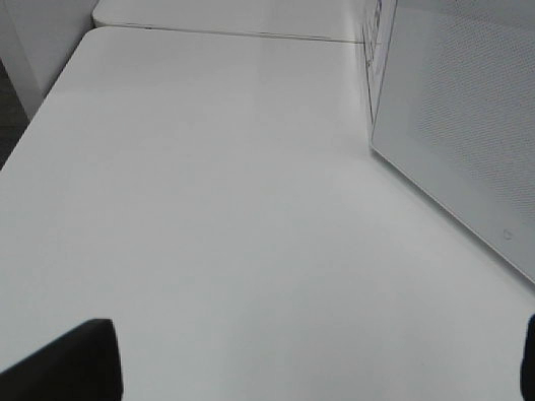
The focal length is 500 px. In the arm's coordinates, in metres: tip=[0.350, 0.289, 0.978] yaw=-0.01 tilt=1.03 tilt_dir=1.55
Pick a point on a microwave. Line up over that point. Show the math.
Microwave: pixel (511, 104)
Spot straight below the gripper: below the image
Gap right in the image ≈ 0.134 m
Gap up in the image ≈ 0.226 m
Image right, in the arm's axes = (cos(yaw), sin(yaw)) = (cos(-0.01), sin(-0.01)) = (1.000, -0.010)
Image up, in the arm's axes = (-sin(yaw), cos(yaw)) = (0.010, 1.000)
Move = gap right × image right + gap up × image up = 0.134 × (1.000, -0.010) + 0.226 × (0.010, 1.000) = (0.136, 0.225) m
Target = tip + move = (0.350, 0.289) + (0.136, 0.225) = (0.486, 0.514) m
Length of the move = √(0.136² + 0.225²) = 0.263 m
Lined up to begin with (within 0.02 m)? 0.263 ≥ 0.02, so no
